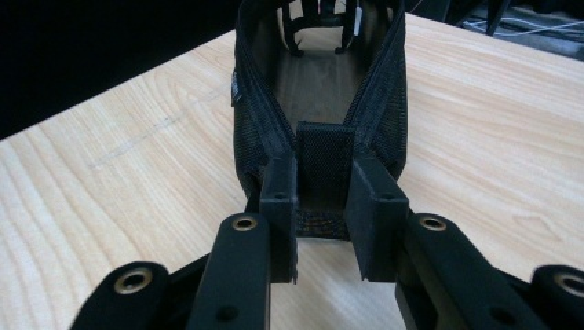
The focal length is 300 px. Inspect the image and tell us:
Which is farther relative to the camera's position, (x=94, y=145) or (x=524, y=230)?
(x=94, y=145)

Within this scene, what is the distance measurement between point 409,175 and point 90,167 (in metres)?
0.209

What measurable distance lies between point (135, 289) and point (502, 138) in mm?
227

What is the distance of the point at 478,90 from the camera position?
0.235 metres

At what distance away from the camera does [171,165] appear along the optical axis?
0.649 feet

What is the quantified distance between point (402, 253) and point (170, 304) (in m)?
0.056

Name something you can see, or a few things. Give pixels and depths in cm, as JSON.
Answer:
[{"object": "open pouch", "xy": [317, 83], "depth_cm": 24.9}]

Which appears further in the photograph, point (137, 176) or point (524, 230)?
point (137, 176)

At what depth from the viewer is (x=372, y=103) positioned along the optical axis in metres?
0.116

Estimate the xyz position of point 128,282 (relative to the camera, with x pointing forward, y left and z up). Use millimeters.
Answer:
(60, 33, -24)

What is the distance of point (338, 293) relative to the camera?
5.49 inches

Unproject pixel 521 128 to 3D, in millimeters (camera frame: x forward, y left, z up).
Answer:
(205, -159, 26)

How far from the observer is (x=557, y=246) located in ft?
0.490

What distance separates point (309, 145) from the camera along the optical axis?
0.095 metres

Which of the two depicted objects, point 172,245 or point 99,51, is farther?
point 99,51

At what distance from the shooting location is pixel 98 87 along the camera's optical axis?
12.13 inches

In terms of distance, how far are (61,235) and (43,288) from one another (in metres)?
0.029

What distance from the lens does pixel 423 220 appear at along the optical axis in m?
0.075
